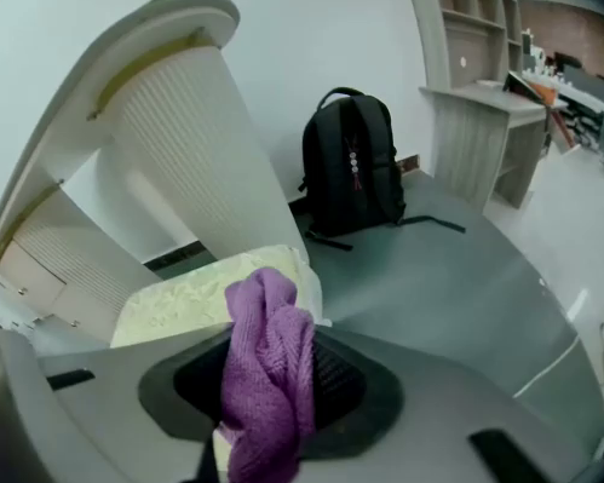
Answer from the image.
Input: Compute the depth of pixel (354, 305) in camera coordinates. Answer in centimetres.
Output: 58.4
Input: Checking: how far is pixel (210, 298) from my camera right now, in centimetres?
Output: 20.0
Input: closer one? pixel (274, 311) / pixel (312, 82)
Output: pixel (274, 311)
Input: which is deeper pixel (155, 289) or pixel (326, 258)
Output: pixel (326, 258)
Input: I'd like the distance from the camera to pixel (346, 345). Answer in centimetres.
Output: 8.2
